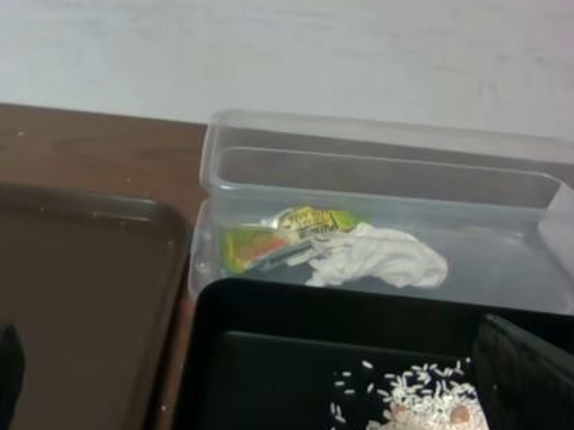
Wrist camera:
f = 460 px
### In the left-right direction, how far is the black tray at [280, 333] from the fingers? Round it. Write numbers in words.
right by three centimetres

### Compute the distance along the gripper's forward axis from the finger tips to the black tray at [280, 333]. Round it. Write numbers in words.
seventeen centimetres

